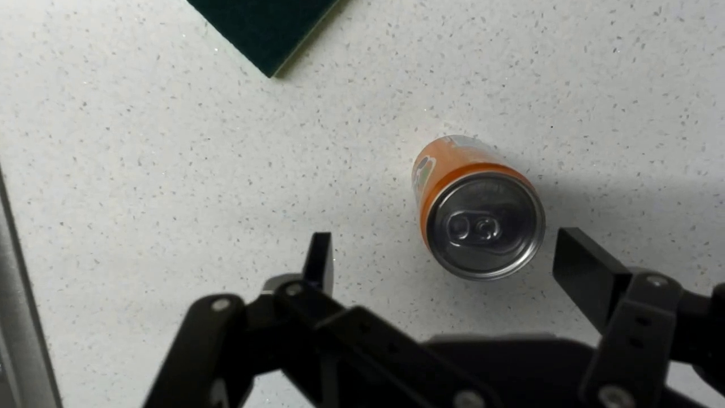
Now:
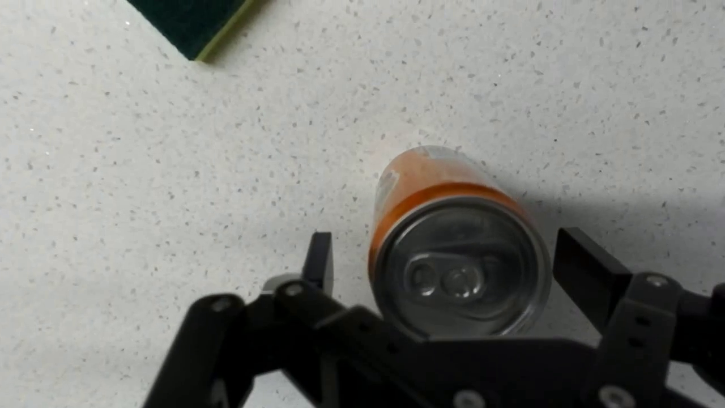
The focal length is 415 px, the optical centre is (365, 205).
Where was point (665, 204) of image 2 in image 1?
[639, 174]
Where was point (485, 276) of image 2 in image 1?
[501, 224]
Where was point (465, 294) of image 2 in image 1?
[488, 237]
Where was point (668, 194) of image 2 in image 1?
[641, 166]
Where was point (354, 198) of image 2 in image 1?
[394, 178]
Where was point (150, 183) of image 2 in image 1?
[234, 173]
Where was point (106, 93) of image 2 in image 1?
[199, 104]
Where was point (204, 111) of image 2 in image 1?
[275, 115]
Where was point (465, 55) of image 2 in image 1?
[479, 64]
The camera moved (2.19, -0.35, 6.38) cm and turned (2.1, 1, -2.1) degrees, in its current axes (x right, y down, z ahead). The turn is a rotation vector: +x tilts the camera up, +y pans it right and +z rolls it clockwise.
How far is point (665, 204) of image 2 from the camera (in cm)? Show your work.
In image 1: (639, 174)
Lens distortion: small
Without the rotation = (639, 174) rotated by (-2.1, -1, 2.1) degrees = (629, 199)
Shift in x = 629 − 665 = -36 px
Pixels from centre = 629 − 365 = 264 px
Depth = (focal length × move right − pixels from centre × move ahead) ÷ shift = (415 × 2.19 − 264 × 6.38) ÷ (-36) = (908.85 − 1684.32) ÷ (-36) = -775.47 ÷ (-36) = 21.5 cm
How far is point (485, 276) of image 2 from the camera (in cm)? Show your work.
In image 1: (501, 224)
Lens distortion: small
Without the rotation = (501, 224) rotated by (-2.1, -1, 2.1) degrees = (492, 244)
Shift in y = 244 − 276 = -32 px
Pixels from centre = 244 − 205 = 39 px
Depth = (focal length × move down − pixels from centre × move ahead) ÷ shift = (415 × (-0.35) − 39 × 6.38) ÷ (-32) = (-145.25 − 248.82) ÷ (-32) = -394.07 ÷ (-32) = 12.3 cm
